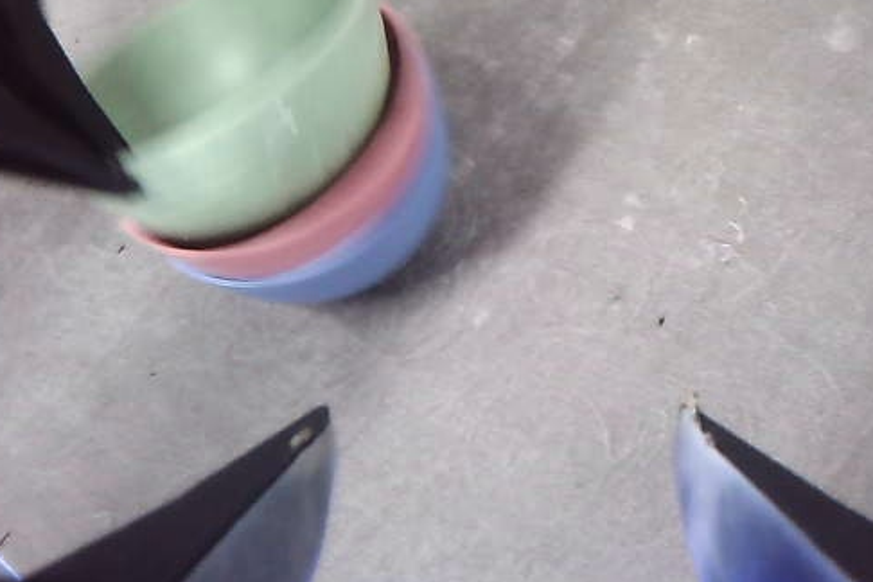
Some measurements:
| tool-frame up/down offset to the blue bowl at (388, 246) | down by 3.5 cm |
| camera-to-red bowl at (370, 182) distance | 29.3 cm |
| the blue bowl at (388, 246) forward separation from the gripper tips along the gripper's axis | 18.7 cm |
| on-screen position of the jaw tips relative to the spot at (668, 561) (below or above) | above |
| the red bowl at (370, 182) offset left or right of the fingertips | left by 4.9 cm |
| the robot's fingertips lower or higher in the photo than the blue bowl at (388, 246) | lower |
